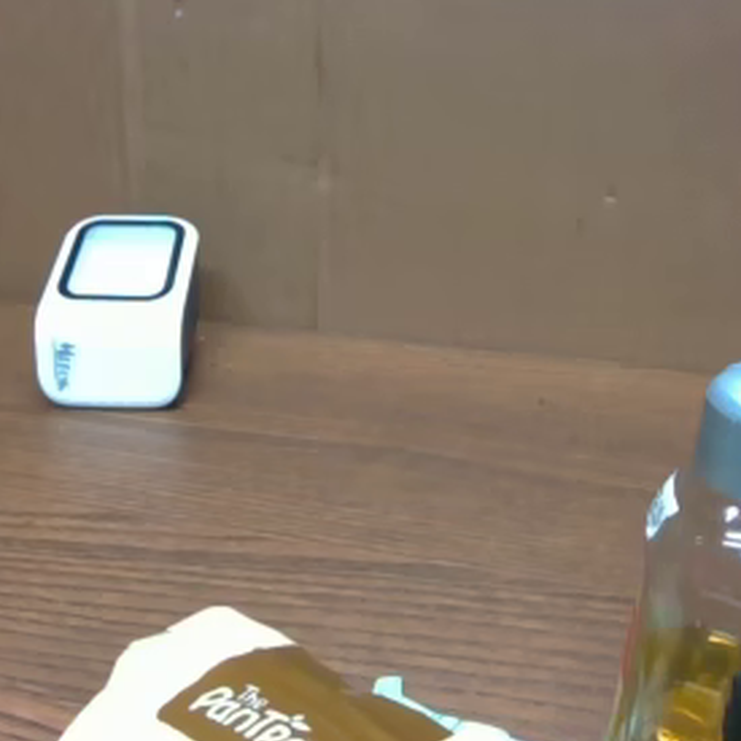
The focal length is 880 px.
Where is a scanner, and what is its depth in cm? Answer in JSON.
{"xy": [119, 313], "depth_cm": 52.3}
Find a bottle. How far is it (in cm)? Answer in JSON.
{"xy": [718, 602], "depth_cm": 21.2}
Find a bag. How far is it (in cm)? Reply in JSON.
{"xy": [262, 731], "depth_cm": 24.9}
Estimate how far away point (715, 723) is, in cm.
22.4
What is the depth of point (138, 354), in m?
0.524
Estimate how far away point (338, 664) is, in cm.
34.8
